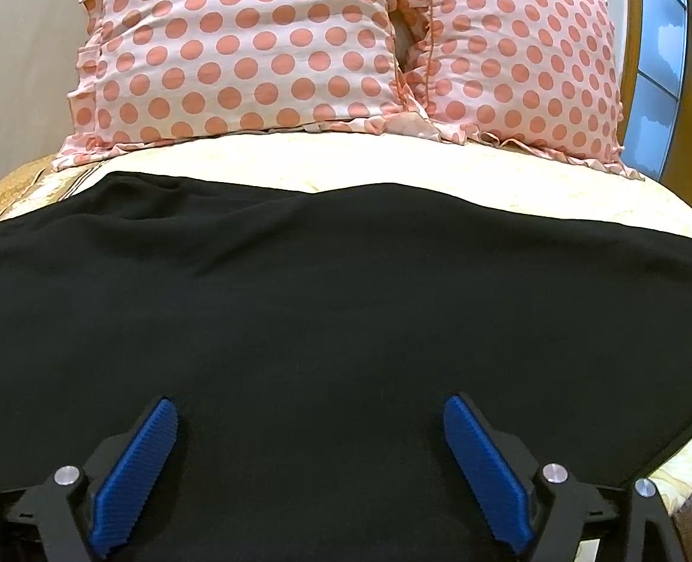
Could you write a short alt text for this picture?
A two-fingered gripper with blue pads hovers over a black cloth spread on a bed.
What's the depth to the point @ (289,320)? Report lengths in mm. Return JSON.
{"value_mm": 148}
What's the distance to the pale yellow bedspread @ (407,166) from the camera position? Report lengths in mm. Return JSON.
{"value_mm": 335}
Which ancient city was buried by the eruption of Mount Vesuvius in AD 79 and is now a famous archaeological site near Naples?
Pompeii was buried by the eruption of Mount Vesuvius in AD 79.
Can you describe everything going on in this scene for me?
A large piece of black fabric lies over a pale yellow bedspread, with a few soft wrinkles along its far side. Two pink polka-dot pillows with ruffled edges rest behind it, near a plain wall and something blue with a brown frame. In the foreground, two dark gripper fingers with blue textured pads point toward the cloth.
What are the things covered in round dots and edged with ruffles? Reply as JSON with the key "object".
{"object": "pillows"}
